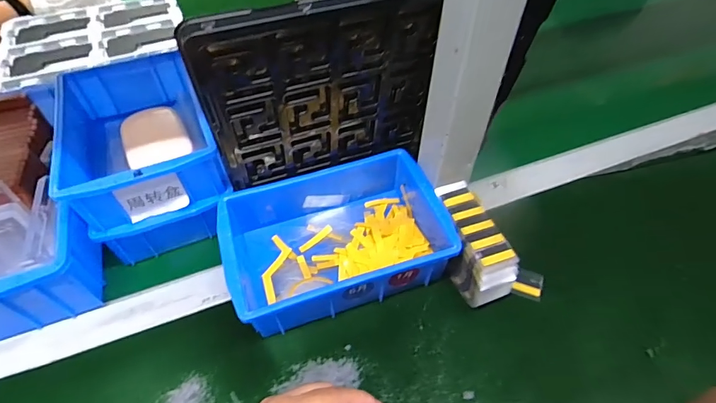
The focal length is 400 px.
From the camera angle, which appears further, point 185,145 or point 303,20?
point 185,145

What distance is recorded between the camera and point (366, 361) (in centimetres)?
34.6

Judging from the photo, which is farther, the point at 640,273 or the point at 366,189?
the point at 640,273

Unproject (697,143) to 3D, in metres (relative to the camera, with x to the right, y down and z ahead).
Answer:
(0.416, -0.071, 0.489)

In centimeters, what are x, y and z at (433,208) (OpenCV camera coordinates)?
(7.1, 0.6, 37.6)

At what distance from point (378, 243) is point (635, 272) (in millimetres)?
362

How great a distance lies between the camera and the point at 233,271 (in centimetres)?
33.3

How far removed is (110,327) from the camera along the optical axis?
0.366 meters

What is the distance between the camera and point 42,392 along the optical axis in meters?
0.329

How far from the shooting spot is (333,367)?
0.343 meters

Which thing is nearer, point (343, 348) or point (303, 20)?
point (303, 20)

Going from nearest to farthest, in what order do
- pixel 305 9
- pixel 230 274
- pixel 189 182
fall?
pixel 305 9 < pixel 230 274 < pixel 189 182

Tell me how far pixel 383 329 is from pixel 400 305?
1.13 inches

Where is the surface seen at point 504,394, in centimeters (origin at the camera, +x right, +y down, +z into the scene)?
(12.0, 15.9, 32.9)

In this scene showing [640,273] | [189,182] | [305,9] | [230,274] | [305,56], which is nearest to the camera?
[305,9]

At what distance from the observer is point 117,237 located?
14.61 inches

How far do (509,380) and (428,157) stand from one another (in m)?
0.205

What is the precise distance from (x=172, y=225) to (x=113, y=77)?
7.65 inches

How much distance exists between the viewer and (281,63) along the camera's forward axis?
11.48 inches

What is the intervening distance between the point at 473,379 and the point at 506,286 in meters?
0.086

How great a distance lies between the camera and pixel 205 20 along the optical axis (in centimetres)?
24.5

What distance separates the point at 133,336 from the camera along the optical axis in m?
0.360

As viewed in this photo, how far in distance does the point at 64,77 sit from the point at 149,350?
0.988 feet
